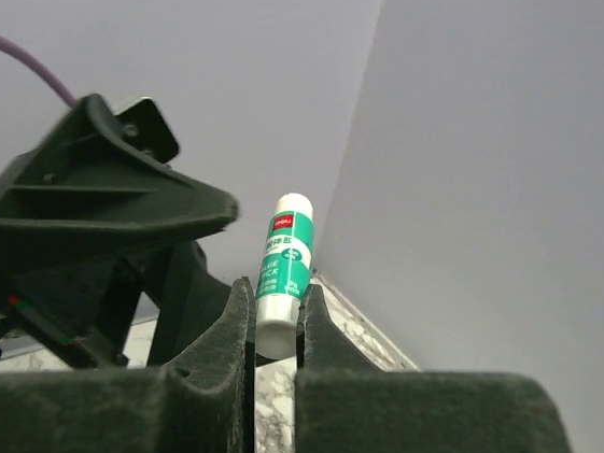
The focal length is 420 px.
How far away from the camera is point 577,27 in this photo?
530 millimetres

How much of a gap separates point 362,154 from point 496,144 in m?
0.28

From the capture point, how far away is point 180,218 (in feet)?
0.43

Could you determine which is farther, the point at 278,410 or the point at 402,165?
the point at 402,165

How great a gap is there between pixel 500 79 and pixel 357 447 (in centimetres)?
69.2

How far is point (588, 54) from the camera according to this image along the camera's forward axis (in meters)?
0.53

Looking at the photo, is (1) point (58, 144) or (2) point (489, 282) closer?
(1) point (58, 144)

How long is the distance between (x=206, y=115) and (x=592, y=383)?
68.5 cm

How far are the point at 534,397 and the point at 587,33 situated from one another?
0.65 m

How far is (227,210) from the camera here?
13.1 centimetres

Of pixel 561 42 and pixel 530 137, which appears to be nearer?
pixel 561 42

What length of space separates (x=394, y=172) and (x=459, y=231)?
0.17 m

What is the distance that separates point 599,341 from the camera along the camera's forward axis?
0.56 meters

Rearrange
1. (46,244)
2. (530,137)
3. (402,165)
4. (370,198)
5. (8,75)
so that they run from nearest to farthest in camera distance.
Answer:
(46,244)
(8,75)
(530,137)
(402,165)
(370,198)

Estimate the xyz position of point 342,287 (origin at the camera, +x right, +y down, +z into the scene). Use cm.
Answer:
(9.4, 14.1, 96.7)

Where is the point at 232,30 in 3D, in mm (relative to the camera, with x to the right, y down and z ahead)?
(-102, -285, 620)

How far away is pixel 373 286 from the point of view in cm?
89.1

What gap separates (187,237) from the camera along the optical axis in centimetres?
13.2

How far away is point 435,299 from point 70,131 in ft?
2.30

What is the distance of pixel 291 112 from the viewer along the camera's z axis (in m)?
0.76

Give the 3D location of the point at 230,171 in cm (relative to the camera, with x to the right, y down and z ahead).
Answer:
(-12.6, -9.7, 75.2)

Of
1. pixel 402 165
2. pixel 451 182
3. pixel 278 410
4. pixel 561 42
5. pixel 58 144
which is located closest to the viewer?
pixel 58 144

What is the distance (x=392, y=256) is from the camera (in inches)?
32.86
